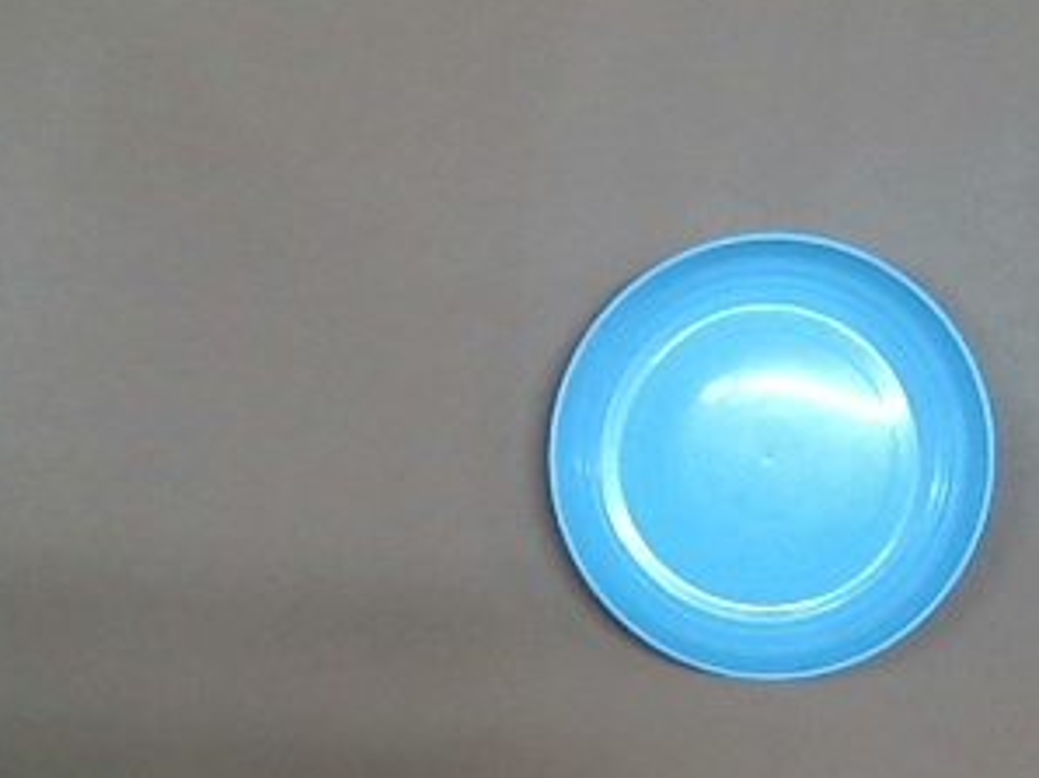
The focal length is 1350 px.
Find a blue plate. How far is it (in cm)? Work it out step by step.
Location: (772, 423)
Edge pixels: (552, 457), (995, 457)
Size in the image = 995 - 552 = 443 px
Physical size: about 19.6 cm
Distance from the camera = focal length * physical size / size in the image = 1350 * 19.6 / 443 = 59.7 cm
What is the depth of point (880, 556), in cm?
61.4
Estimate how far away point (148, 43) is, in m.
0.61
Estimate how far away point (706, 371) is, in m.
0.61
